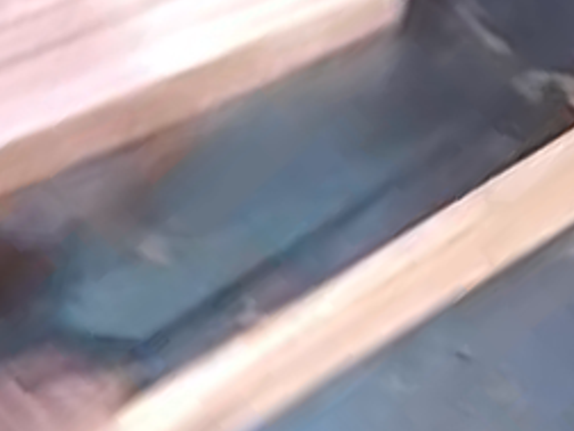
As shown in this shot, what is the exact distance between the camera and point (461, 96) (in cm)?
68.2

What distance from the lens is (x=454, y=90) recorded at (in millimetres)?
683

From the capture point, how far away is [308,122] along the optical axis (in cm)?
67.1

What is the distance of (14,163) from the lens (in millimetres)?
633

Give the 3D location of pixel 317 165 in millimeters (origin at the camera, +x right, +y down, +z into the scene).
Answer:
(14, -24, 663)

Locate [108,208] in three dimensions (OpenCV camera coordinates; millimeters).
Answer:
(-85, -3, 655)

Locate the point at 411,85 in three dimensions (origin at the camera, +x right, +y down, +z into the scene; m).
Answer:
(0.060, -0.063, 0.682)

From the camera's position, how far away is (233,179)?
2.163ft

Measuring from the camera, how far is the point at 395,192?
66.2cm

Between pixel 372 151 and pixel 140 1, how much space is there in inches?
5.19

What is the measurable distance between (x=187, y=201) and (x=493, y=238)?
16.1cm

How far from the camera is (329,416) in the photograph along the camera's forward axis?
0.612m

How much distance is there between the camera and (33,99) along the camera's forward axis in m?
0.626

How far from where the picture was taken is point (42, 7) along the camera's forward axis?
0.638 meters
